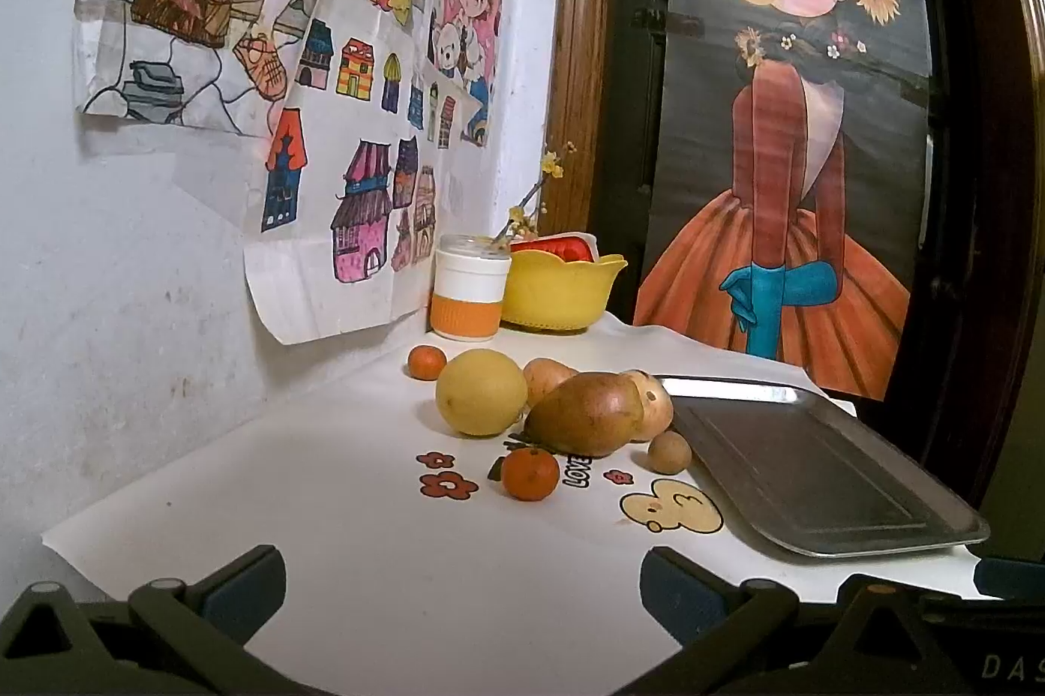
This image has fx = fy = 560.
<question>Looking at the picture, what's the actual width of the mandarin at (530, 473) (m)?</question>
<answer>0.031</answer>
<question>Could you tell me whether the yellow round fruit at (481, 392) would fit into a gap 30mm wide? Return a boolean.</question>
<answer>false</answer>
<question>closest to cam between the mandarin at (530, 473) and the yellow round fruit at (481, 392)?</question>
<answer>mandarin</answer>
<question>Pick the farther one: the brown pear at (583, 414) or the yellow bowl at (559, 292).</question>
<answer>yellow bowl</answer>
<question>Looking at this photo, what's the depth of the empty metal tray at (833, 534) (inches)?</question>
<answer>10.5</answer>
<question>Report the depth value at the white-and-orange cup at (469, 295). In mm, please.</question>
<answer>580</answer>
